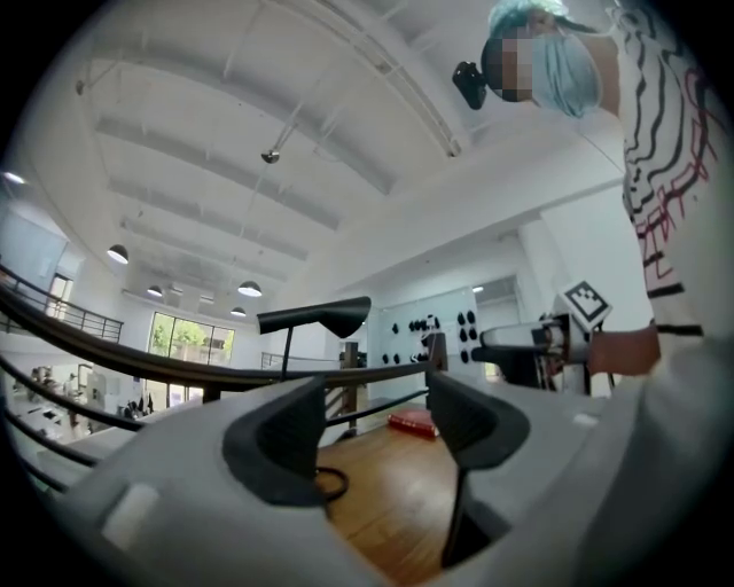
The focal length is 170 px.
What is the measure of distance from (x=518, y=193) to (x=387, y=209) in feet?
6.132

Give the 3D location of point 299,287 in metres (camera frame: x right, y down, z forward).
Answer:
(-1.980, -0.118, 4.516)

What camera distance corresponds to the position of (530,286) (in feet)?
8.089

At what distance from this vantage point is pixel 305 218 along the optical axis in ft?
11.092

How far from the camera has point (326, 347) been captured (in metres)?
3.414

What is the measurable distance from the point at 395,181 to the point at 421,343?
3.396m

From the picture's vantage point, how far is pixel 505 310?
16.432 feet

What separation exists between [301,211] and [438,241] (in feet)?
9.044

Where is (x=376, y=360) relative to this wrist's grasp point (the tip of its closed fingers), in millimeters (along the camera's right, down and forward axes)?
(107, 1790, 4309)

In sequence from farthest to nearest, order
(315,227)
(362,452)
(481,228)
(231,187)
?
1. (315,227)
2. (231,187)
3. (481,228)
4. (362,452)

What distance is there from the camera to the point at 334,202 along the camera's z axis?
3167 mm

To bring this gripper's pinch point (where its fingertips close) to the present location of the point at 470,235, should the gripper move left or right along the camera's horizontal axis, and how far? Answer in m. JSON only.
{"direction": "right", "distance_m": 1.044}

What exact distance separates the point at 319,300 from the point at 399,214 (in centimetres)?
237.9

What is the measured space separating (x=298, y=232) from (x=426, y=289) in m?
3.336

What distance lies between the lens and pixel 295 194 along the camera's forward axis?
9.596ft

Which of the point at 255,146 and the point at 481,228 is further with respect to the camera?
the point at 255,146

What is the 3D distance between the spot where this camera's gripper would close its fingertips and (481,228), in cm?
193.7

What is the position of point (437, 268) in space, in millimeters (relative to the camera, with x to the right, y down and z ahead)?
(1526, -533, 3899)

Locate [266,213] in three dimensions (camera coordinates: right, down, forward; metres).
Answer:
(-2.276, -1.677, 3.206)

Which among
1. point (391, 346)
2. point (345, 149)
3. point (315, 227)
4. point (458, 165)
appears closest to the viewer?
point (458, 165)

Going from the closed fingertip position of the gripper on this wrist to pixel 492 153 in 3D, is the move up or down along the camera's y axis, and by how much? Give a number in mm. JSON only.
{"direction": "up", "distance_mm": 1708}

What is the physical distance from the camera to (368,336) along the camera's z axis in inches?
178.90

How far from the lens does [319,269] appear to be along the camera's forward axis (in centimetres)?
388.2

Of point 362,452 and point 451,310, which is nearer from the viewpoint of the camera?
point 362,452

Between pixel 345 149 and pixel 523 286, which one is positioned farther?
pixel 523 286

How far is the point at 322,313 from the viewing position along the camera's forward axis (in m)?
0.423

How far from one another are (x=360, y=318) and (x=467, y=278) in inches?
141.01
